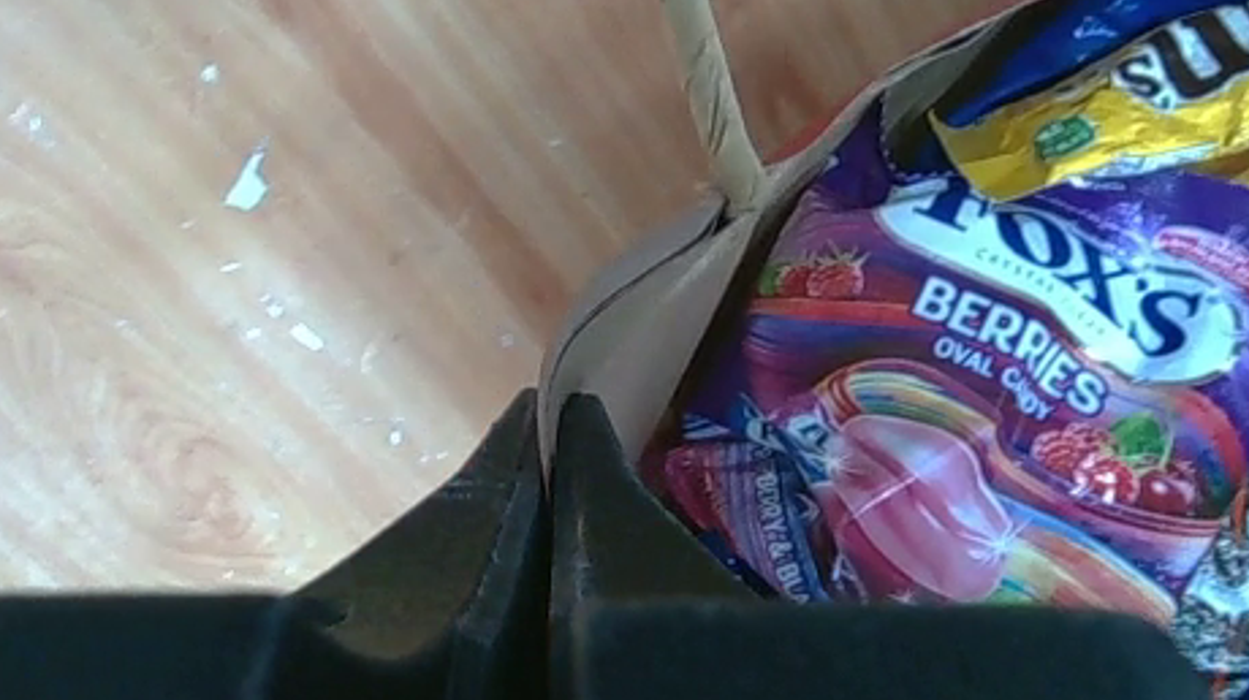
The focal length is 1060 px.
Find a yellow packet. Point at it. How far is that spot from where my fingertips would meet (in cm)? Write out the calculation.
Where the fingertips would meet: at (557, 420), depth: about 14.9 cm
Yellow packet: at (1236, 77), depth: about 22.6 cm
Forward = object depth - fingertip depth = 22.6 - 14.9 = 7.7 cm
Right of the fingertips: about 14.3 cm
Down from the fingertips: about -6.3 cm
Distance = sqrt(forward^2 + right^2 + down^2) = sqrt(7.7^2 + 14.3^2 + (-6.3)^2) = 17.4 cm
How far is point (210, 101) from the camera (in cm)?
25.3
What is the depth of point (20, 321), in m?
0.248
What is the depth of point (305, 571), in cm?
29.0
